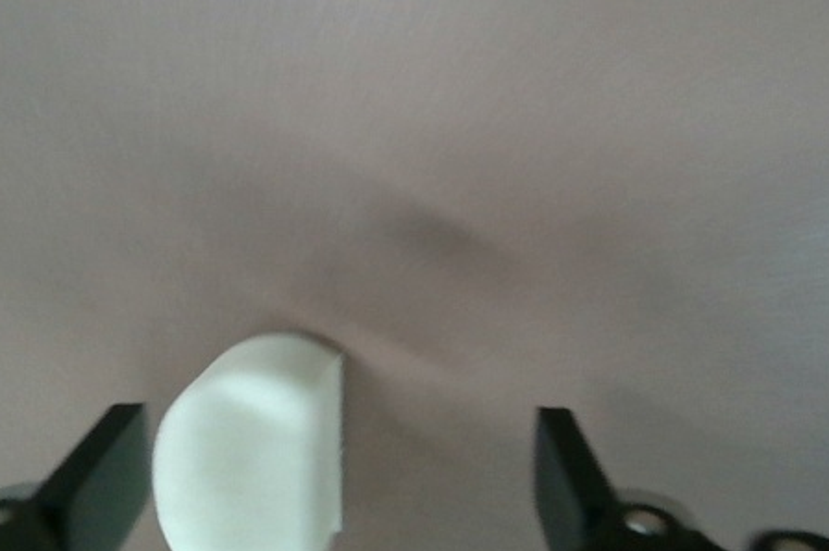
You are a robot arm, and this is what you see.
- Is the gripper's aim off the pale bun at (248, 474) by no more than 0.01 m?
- No
